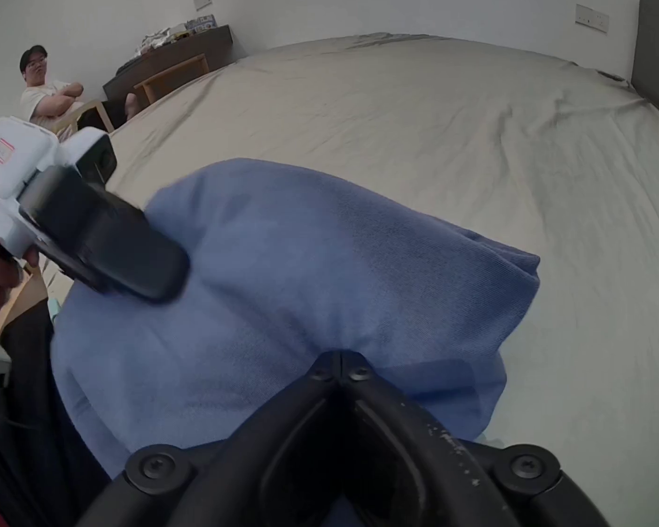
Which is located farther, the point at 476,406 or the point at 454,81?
the point at 454,81

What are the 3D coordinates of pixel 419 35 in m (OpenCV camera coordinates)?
(0.386, -0.989, 0.830)

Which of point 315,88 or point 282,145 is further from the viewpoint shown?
point 315,88

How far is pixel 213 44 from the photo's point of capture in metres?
1.159

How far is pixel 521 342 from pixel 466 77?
504 millimetres

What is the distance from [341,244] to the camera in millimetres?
105

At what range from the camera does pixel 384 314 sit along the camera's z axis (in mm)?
99

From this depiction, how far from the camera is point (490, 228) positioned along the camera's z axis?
0.159 metres

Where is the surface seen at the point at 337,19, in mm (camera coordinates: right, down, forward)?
(19, -1224, 961)

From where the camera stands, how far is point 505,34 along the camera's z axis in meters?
0.685

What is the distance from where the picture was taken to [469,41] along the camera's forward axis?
749mm

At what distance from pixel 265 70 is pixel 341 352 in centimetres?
84.8

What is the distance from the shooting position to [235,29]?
117.9cm

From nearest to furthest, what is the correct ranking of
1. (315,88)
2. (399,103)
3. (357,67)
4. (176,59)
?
(399,103) → (315,88) → (357,67) → (176,59)

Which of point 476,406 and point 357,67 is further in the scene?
point 357,67

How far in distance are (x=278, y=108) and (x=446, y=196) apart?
32.2 cm

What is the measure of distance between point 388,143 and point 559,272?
0.195m

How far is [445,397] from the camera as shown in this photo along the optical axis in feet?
0.320

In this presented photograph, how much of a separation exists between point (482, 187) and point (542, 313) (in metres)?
0.113

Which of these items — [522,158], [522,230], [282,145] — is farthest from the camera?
[282,145]

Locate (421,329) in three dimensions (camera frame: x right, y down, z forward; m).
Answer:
(0.034, 0.025, 0.095)

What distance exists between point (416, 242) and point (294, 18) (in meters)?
1.620

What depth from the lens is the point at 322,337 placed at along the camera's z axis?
10.6cm
